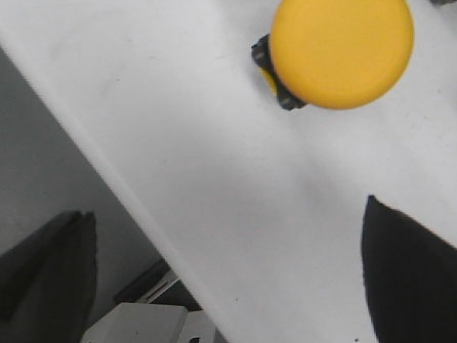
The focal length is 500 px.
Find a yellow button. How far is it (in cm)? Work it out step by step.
Location: (342, 32)
Opposite edges: (269, 37), (413, 37)
Span in the image = 413 - 269 = 144 px
Actual span: about 3.8 cm
Distance from the camera = focal length * actual span / span in the image = 500 * 3.8 / 144 = 13.2 cm
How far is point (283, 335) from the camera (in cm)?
21.7
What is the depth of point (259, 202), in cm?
21.4
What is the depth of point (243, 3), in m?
0.210
